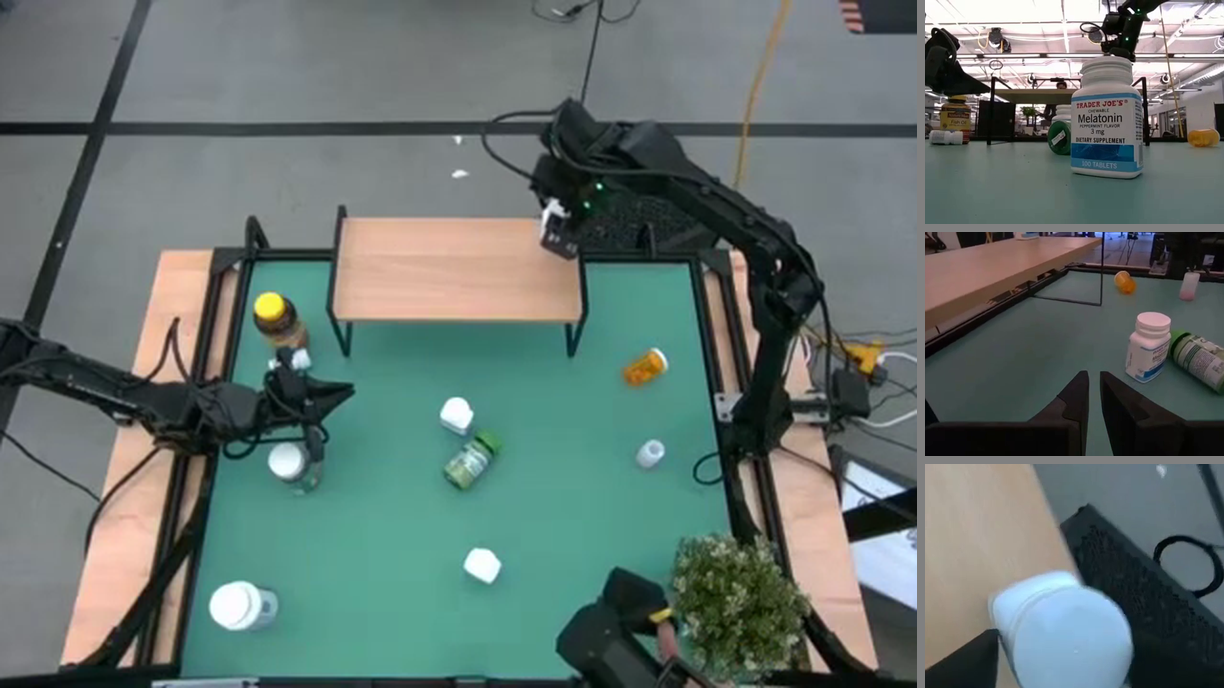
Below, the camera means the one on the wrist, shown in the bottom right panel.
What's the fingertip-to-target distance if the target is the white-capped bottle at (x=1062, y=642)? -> 1.7 cm
